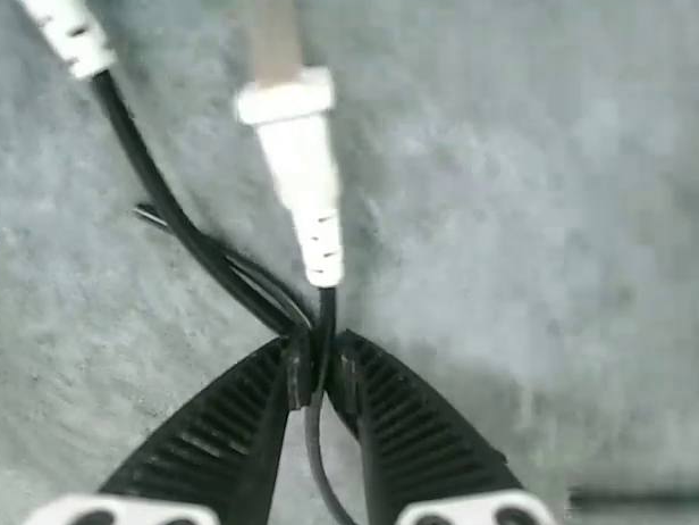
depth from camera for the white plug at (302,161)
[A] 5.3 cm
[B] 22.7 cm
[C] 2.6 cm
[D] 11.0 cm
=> D
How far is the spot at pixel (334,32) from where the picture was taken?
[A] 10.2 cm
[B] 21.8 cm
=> A
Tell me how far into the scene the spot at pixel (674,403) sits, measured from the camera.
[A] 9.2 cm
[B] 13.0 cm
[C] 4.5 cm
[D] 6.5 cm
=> B
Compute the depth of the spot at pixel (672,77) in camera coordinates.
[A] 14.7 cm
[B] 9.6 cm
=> B
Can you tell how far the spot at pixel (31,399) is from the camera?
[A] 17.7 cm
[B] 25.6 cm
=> A
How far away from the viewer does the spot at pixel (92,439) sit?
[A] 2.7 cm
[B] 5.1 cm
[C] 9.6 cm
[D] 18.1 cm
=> D
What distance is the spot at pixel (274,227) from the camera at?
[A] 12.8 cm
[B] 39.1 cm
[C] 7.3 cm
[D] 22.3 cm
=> A
